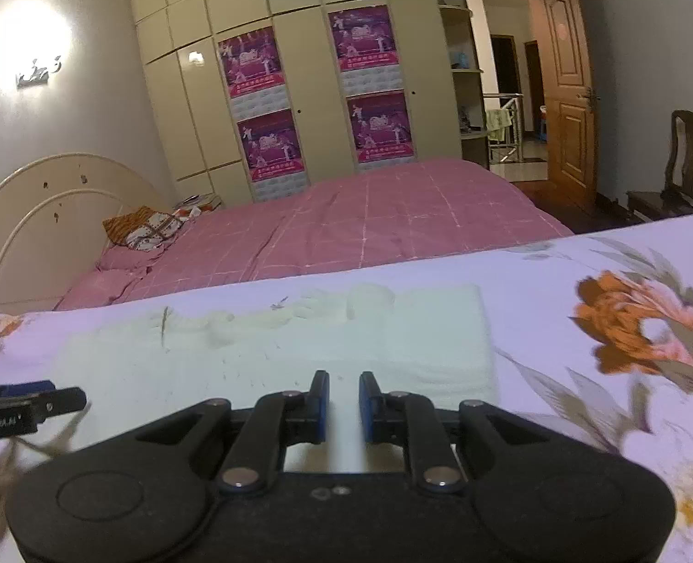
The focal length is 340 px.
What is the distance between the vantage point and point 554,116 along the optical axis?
2.513 meters

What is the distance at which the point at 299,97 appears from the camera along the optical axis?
2087 mm

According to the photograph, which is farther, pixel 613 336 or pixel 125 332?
pixel 125 332

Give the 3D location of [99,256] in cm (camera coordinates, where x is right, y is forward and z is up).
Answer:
(-126.6, 142.2, 14.8)

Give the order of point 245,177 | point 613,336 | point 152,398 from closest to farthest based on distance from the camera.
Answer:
1. point 613,336
2. point 152,398
3. point 245,177

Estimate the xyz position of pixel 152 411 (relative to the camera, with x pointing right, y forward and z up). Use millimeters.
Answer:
(-138, 202, -91)

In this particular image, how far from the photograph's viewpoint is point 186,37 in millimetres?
1768

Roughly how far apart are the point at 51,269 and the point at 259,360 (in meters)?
1.520

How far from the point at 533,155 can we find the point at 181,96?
4105 millimetres

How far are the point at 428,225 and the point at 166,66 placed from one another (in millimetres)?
2226

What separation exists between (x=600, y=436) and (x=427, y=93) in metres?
2.461

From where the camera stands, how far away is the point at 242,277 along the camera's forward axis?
1.104 metres

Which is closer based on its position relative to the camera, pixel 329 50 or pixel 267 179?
pixel 329 50

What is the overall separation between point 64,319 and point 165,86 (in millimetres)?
2363

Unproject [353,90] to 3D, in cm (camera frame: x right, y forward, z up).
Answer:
(4.8, 207.9, 131.2)

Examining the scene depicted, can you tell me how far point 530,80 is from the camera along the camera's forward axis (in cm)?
425.1

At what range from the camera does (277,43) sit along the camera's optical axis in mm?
1868

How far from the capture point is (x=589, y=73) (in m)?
1.691

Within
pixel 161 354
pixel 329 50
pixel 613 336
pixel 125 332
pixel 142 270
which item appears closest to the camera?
pixel 613 336

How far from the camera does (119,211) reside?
63.91 inches

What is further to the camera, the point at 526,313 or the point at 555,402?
the point at 526,313

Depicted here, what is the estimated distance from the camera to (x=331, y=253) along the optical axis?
3.486 feet

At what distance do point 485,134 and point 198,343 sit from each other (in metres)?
2.814
